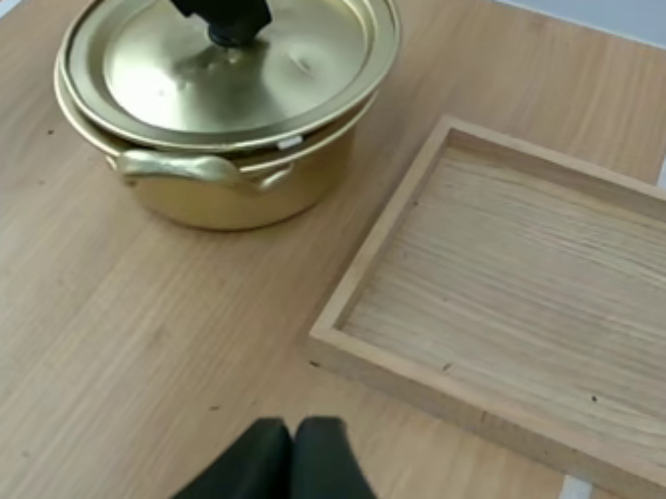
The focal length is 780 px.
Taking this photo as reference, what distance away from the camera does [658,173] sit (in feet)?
1.430

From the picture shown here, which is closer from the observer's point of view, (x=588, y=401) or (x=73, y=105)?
(x=588, y=401)

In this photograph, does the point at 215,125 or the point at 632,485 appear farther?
the point at 215,125

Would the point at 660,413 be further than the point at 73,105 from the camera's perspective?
No

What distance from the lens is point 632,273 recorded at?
38.4 cm

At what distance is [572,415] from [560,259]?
86mm

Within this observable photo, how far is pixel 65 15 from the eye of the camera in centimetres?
53.4

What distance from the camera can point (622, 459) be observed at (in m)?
0.312

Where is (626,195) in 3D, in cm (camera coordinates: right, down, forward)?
(15.6, -2.9, 40.2)

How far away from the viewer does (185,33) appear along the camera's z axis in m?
0.400

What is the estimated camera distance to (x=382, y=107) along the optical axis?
1.553ft

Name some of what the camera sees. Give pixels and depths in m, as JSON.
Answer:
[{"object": "wooden tray", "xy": [540, 275], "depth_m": 0.385}]

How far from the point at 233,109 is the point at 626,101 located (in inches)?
9.97

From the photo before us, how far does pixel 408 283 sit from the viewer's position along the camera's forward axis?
385mm

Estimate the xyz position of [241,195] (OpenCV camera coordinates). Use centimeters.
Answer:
(-4.2, -2.5, 36.9)

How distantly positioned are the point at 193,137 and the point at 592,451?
22.1 cm

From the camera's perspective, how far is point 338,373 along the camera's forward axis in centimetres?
36.5

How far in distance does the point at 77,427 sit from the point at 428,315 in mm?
167
